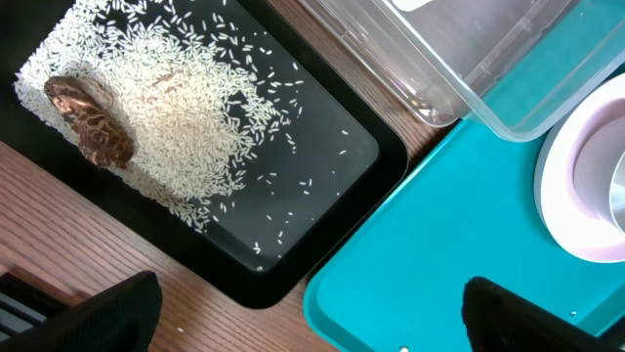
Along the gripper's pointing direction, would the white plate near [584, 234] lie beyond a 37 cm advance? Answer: Nope
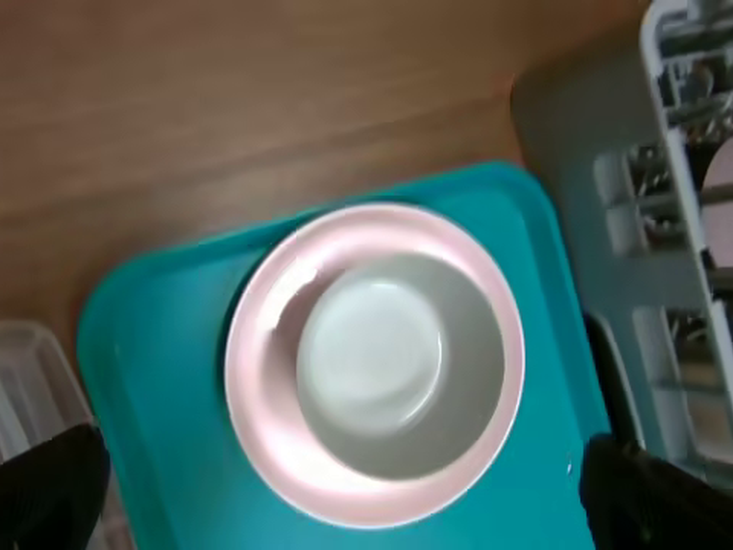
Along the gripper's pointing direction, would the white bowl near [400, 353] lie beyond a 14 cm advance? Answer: Yep
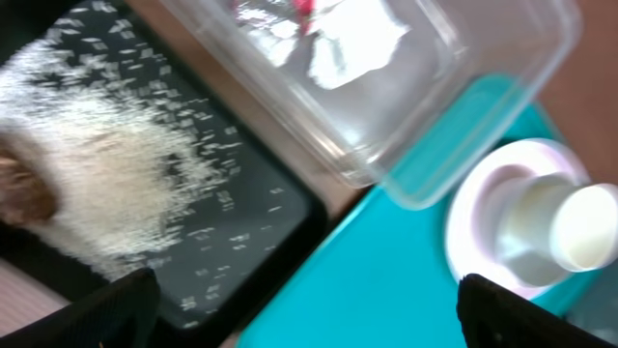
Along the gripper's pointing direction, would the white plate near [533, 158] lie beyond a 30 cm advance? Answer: Nope
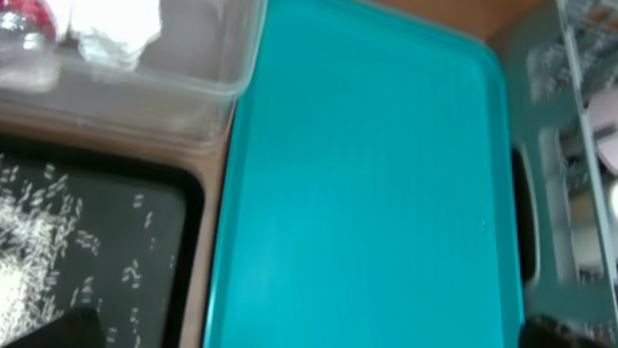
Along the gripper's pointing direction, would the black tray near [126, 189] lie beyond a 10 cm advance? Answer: Yep
